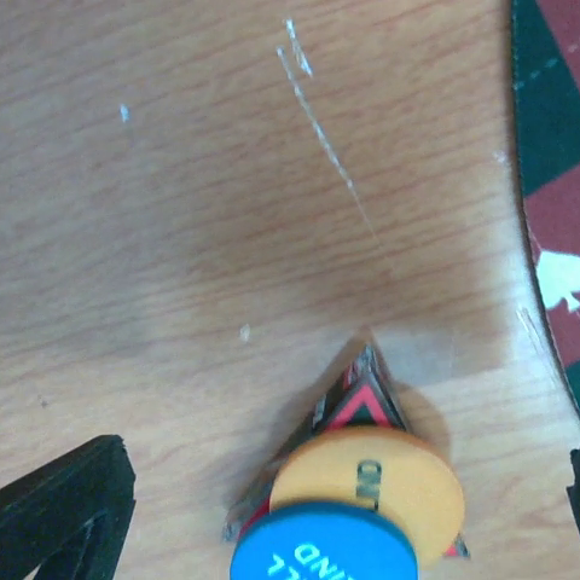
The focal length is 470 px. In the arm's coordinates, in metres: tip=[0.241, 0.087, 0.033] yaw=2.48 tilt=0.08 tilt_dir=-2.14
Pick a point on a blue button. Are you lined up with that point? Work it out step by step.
Blue button: pixel (320, 540)
Spot straight below the gripper: (350, 415)
Gap right in the image ~ -0.007 m
Gap up in the image ~ -0.030 m
Image right, in the arm's axes = (cos(yaw), sin(yaw)) = (cos(2.48), sin(2.48)) = (-0.789, 0.614)
Image up, in the arm's axes = (-sin(yaw), cos(yaw)) = (-0.614, -0.789)
Move = gap right * image right + gap up * image up = -0.007 * (-0.789, 0.614) + (-0.030) * (-0.614, -0.789) = (0.024, 0.019) m
New position = tip + move = (0.241, 0.087) + (0.024, 0.019) = (0.265, 0.106) m
Length of the move = sqrt(0.024**2 + 0.019**2) = 0.031 m
Lined up (within 0.02 m)? 0.031 >= 0.02, so no
